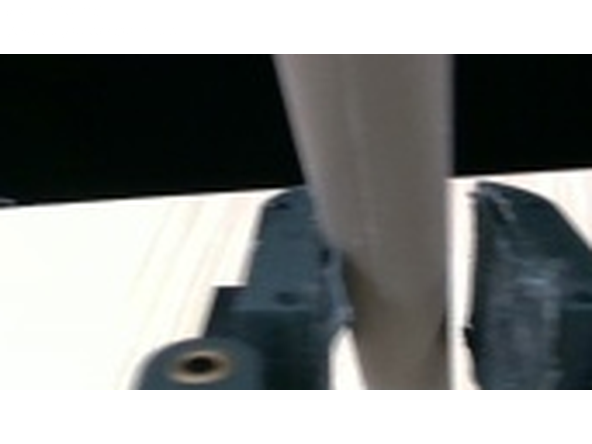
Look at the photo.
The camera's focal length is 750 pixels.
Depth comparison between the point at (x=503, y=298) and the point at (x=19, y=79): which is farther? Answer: The point at (x=19, y=79).
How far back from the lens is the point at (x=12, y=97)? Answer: 1.228 m.
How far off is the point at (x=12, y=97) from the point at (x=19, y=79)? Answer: 0.048 m.
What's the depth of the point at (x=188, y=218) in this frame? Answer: 0.538 m.
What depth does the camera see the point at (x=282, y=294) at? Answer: 0.079 m.
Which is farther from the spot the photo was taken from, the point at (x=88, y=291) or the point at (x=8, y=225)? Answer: The point at (x=8, y=225).
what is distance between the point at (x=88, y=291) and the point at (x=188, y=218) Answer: 0.085 m.
